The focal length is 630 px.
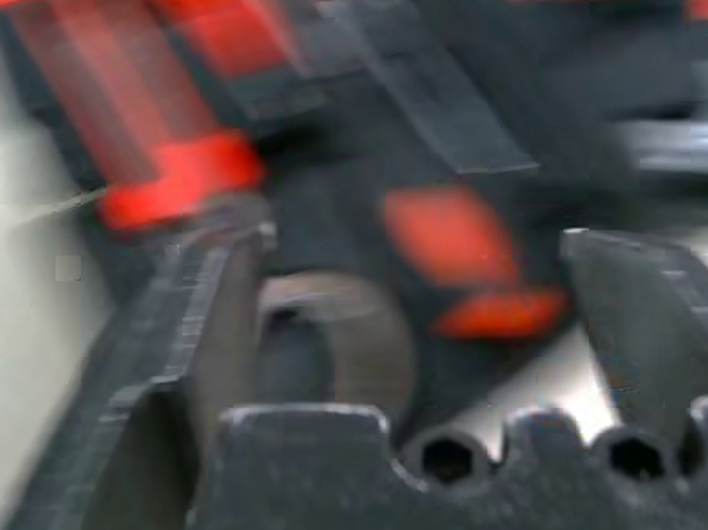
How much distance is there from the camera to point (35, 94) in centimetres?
17.6

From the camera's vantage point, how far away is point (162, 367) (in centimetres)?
6.4

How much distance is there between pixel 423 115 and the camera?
187 millimetres

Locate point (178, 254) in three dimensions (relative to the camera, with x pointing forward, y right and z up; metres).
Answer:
(0.080, -0.022, 0.001)

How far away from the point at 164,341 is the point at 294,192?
11.4 cm

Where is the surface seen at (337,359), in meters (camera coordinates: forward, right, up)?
(0.152, -0.004, -0.022)

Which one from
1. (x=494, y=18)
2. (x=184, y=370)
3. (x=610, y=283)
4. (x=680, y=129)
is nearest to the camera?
(x=184, y=370)

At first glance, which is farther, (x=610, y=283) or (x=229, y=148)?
(x=229, y=148)

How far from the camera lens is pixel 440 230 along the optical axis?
161 mm

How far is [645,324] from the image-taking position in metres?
0.08

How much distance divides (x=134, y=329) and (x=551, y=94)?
0.14 m

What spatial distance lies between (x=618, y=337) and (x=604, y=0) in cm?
14.1

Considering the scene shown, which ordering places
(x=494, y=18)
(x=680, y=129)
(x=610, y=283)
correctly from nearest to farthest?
(x=610, y=283)
(x=680, y=129)
(x=494, y=18)

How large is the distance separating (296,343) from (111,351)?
0.277 ft

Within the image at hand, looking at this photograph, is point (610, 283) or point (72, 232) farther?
point (72, 232)

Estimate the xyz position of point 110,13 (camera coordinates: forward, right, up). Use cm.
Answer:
(19.1, -7.5, 7.7)

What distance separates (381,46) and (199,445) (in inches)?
6.12

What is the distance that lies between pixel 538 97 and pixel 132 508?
15.0 cm

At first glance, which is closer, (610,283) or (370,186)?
(610,283)

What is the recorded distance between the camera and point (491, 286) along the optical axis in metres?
0.15

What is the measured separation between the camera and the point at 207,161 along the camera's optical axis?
0.573ft

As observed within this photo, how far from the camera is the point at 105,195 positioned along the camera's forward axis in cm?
16.8

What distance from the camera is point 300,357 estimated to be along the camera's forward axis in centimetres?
14.8
